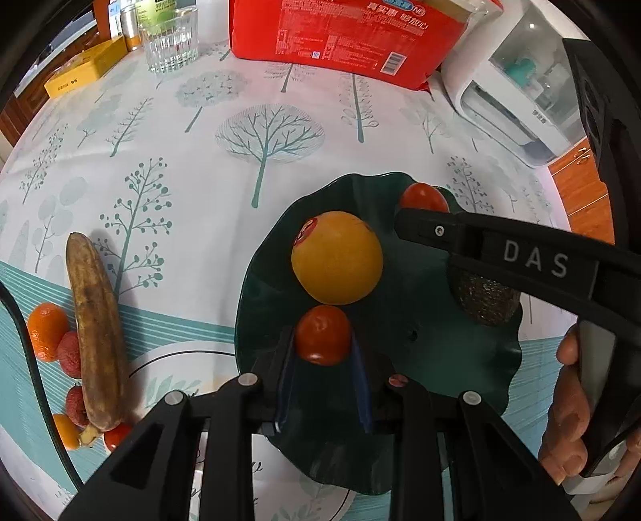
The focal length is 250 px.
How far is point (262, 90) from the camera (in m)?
0.21
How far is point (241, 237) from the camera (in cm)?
16.8
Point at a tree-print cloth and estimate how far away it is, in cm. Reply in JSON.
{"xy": [176, 170], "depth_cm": 17.0}
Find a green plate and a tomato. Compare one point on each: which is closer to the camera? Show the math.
Green plate: pixel (410, 319), depth ≈ 17.1 cm
Tomato: pixel (323, 332), depth ≈ 11.0 cm
Compare the depths: 11.0 < 17.1
Closer: tomato
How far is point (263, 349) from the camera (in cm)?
13.2
